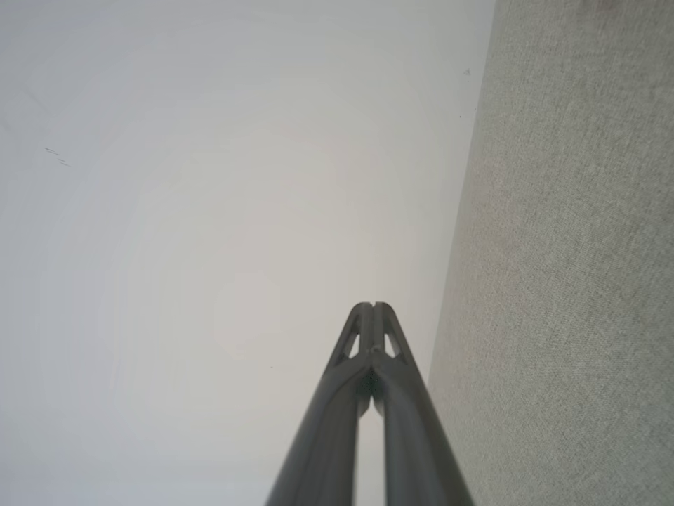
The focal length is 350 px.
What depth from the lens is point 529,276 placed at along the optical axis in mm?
215

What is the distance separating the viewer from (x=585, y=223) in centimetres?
16.2

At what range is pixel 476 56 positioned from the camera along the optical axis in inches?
19.67

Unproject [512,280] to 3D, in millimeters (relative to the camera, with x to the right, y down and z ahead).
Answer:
(125, 20, 236)

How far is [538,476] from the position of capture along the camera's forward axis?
20.3 centimetres

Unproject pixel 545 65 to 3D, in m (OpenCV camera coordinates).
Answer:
(0.129, -0.116, 0.199)

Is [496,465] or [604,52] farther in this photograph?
[496,465]

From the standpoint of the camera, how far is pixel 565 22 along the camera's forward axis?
179 mm

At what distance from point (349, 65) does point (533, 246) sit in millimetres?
398

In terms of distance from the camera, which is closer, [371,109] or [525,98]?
[525,98]

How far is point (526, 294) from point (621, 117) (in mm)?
117

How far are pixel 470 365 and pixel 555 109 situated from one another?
0.233m

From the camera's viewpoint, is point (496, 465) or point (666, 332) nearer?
point (666, 332)

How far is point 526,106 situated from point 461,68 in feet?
1.097

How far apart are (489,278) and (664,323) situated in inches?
6.13

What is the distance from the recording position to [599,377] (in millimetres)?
153

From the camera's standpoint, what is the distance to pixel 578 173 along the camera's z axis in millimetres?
169

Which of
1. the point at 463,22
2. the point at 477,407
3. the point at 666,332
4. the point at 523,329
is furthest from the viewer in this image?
the point at 463,22

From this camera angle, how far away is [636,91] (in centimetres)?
13.1

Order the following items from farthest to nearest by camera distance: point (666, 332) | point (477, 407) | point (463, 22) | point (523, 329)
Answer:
1. point (463, 22)
2. point (477, 407)
3. point (523, 329)
4. point (666, 332)

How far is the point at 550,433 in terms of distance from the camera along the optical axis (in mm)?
190

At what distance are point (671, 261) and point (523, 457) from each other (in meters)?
0.171

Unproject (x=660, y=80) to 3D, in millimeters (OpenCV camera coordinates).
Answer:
(126, -68, 120)
